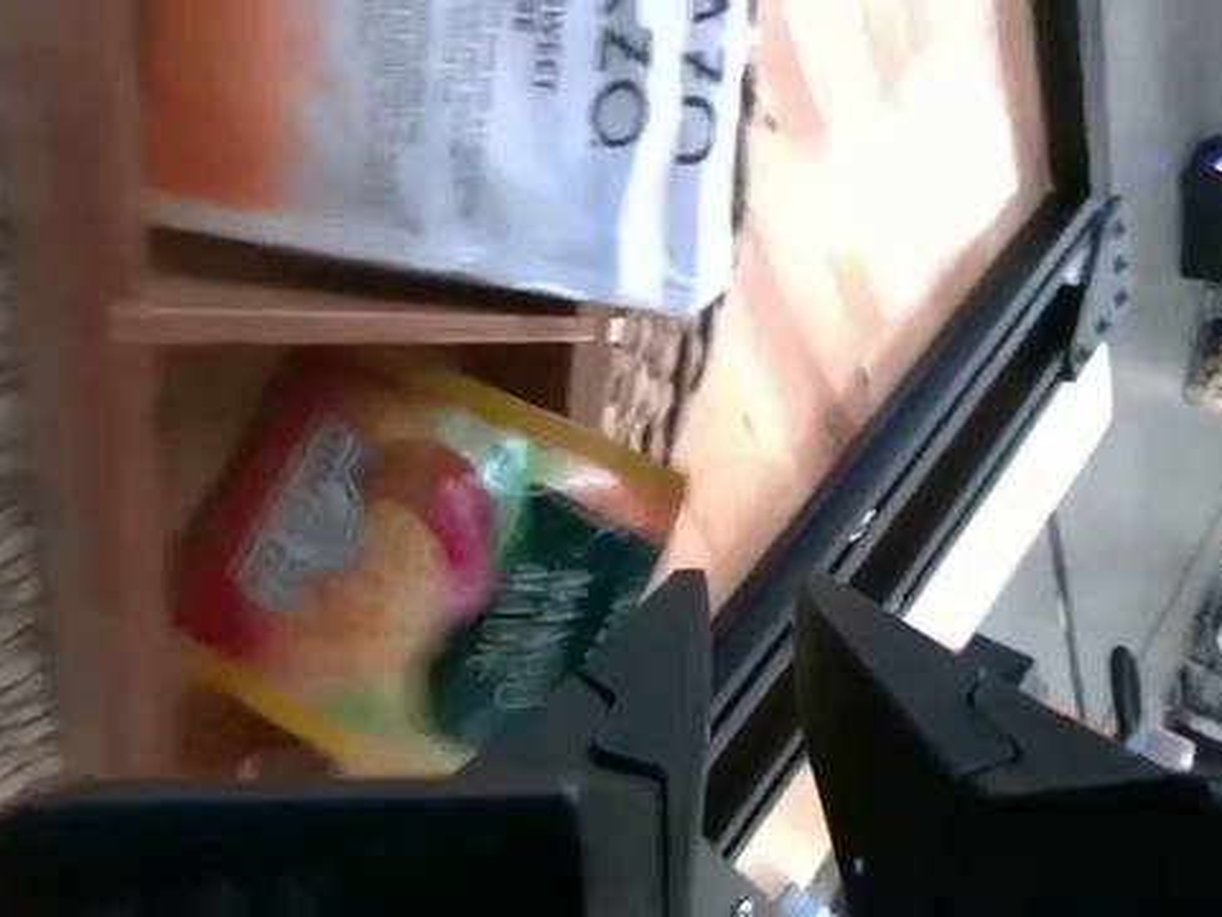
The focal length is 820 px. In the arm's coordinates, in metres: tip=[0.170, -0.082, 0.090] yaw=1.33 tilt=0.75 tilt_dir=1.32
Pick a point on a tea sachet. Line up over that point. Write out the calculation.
Tea sachet: at (406, 599)
Where the gripper would land: (583, 508)
Error right in the picture ≈ -0.027 m
Error up in the picture ≈ -0.012 m
Picture right, in the arm's axes = (cos(yaw), sin(yaw)) = (cos(1.33), sin(1.33)) = (0.238, 0.971)
Picture up, in the arm's axes = (-sin(yaw), cos(yaw)) = (-0.971, 0.238)
Move = error right · picture right + error up · picture up = -0.027 · (0.238, 0.971) + (-0.012) · (-0.971, 0.238) = (0.005, -0.029) m
Goal = tip + move = (0.170, -0.082) + (0.005, -0.029) = (0.175, -0.111) m
Length of the move = √(0.005² + (-0.029)²) = 0.029 m
Lined up before moving (within 0.02 m)? 0.029 ≥ 0.02, so no
